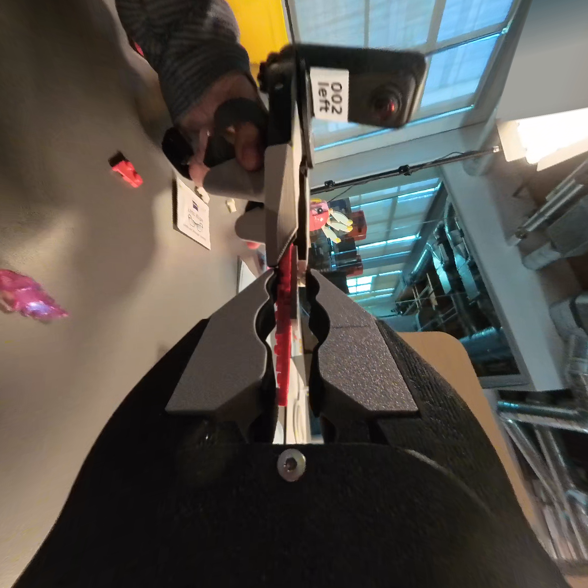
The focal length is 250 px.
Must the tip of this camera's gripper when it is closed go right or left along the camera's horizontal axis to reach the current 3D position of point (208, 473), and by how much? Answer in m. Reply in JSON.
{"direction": "left", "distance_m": 0.017}

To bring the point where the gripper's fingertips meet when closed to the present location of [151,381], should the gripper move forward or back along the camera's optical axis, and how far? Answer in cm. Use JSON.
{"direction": "back", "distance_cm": 8.1}

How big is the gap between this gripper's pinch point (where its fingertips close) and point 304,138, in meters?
0.106

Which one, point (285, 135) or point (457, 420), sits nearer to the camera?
point (457, 420)

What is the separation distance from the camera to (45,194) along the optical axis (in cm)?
11.6

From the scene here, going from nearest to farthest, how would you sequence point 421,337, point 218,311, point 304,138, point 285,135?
point 218,311 → point 285,135 → point 304,138 → point 421,337

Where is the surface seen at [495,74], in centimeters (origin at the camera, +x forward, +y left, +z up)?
(270.8, -221.7, 240.9)

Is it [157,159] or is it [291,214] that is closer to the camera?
[291,214]

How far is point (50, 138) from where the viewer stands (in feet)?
0.399

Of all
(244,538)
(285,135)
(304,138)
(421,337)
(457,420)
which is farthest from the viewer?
(421,337)

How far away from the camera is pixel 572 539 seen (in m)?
2.223

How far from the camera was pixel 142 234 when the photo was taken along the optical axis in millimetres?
172

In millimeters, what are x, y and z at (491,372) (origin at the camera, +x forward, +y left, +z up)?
(3743, -2994, -1187)

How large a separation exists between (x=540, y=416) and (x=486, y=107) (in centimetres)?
353.9

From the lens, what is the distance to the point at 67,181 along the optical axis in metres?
0.127

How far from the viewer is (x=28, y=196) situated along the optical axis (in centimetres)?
10.8

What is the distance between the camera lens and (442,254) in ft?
14.160

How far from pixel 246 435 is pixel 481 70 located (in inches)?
165.87

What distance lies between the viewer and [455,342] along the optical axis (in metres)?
0.544

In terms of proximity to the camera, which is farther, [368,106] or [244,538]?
[368,106]

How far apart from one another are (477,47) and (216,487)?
4.065 meters

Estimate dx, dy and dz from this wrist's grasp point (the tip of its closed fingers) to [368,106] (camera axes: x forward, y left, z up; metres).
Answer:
(0.036, -0.057, 0.130)

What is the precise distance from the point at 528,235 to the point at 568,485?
8.182 feet

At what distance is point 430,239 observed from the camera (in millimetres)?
4845

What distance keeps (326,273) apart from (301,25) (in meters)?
2.909

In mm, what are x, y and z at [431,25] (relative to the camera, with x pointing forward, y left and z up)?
(2348, -1307, 2558)

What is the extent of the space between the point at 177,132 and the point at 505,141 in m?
1.167
